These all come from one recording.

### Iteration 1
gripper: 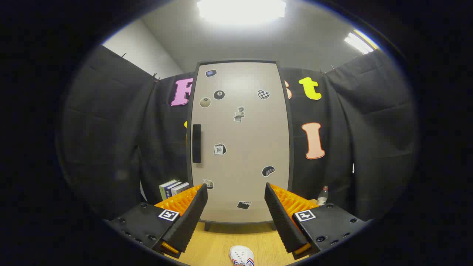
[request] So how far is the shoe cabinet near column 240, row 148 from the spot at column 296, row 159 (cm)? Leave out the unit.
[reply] 63.1

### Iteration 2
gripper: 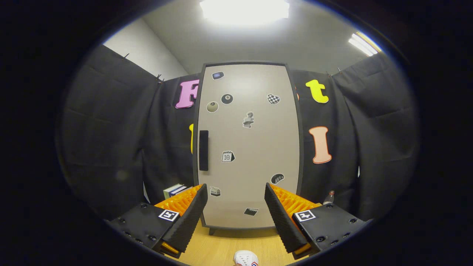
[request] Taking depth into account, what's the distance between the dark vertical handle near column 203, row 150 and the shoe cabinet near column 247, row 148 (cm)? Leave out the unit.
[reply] 14.4
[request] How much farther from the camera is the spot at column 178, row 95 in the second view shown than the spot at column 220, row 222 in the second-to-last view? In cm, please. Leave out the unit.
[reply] 54.5
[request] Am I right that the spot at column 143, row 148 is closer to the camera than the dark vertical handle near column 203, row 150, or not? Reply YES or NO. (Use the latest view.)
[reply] NO
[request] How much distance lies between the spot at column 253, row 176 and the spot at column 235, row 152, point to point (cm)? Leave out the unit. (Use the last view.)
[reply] 11.2
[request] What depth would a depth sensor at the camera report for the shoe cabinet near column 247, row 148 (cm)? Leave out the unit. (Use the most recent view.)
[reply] 38.7
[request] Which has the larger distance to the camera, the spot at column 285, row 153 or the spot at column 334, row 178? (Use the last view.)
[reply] spot at column 334, row 178
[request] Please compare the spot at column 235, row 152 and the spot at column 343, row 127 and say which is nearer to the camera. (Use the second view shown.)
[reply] spot at column 235, row 152
